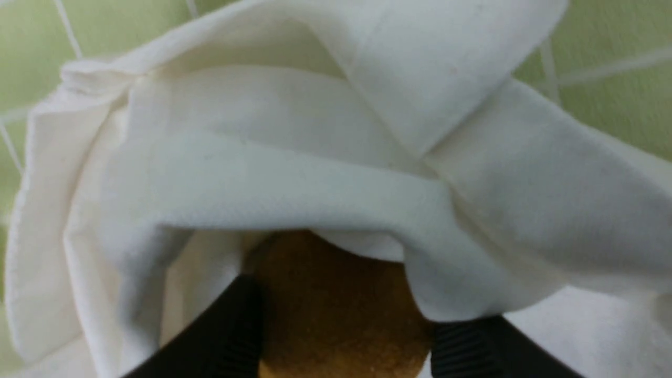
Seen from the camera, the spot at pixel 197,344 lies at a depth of 8.5 cm.
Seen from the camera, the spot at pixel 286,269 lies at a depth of 10.4 cm.
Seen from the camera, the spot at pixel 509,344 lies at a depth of 8.3 cm.
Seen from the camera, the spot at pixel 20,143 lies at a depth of 17.8 cm.
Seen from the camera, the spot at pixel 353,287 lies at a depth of 10.2 cm.
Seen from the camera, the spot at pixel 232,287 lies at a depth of 10.7 cm.
